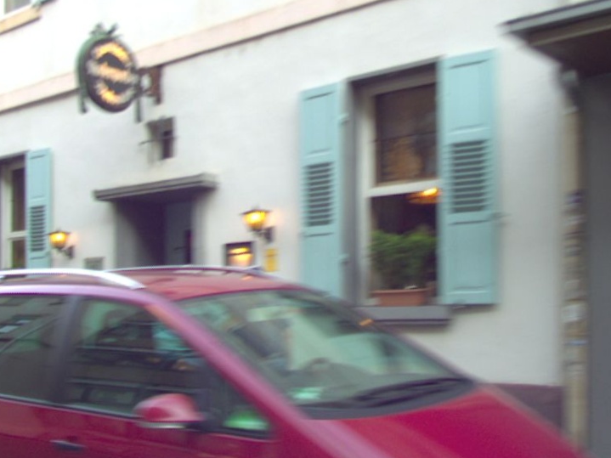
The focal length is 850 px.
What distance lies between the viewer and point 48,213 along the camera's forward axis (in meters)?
10.2

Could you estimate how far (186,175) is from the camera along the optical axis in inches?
336

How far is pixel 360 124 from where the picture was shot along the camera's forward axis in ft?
25.5

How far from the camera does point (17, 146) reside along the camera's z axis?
35.4ft

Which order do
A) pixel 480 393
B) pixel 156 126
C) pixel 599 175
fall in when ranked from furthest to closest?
pixel 156 126 → pixel 599 175 → pixel 480 393

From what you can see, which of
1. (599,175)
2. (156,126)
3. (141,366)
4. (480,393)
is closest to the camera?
(480,393)

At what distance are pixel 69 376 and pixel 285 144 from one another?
446 centimetres

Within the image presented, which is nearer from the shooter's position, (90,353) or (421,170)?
(90,353)

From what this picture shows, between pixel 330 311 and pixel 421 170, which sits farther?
pixel 421 170

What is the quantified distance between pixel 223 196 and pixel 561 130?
3.42 m

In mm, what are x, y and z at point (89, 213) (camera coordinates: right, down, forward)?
(-2537, -173, 9840)

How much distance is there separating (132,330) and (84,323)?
444mm

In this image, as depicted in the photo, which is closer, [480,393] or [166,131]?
[480,393]

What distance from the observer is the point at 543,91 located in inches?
258

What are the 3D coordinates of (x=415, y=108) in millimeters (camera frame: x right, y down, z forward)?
(943, -1016, 7629)

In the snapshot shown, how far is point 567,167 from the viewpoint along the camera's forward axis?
6.42m

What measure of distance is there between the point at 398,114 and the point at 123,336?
14.5 ft

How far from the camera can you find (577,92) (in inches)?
251

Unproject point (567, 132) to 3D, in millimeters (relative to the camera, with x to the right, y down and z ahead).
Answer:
(1913, -678, 6456)

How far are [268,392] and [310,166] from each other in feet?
9.92

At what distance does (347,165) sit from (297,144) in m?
0.63

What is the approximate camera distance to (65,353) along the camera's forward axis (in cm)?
399

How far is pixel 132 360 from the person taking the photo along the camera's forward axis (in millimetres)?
4446
